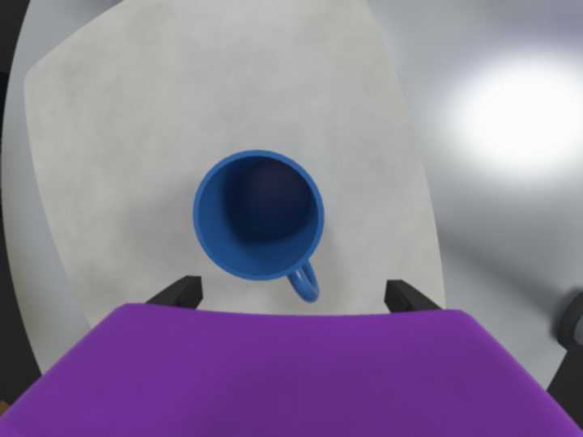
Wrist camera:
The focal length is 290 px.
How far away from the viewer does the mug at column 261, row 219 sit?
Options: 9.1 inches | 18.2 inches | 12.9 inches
9.1 inches
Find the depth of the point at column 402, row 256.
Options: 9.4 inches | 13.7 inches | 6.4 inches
9.4 inches
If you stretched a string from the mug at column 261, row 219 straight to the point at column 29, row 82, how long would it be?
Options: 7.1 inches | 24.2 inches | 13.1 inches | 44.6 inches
13.1 inches
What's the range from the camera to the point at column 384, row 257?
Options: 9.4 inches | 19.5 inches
9.4 inches
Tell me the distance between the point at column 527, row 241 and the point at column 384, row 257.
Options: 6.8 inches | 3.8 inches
6.8 inches
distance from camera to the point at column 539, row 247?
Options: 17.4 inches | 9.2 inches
9.2 inches
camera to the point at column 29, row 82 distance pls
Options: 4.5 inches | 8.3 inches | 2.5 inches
8.3 inches
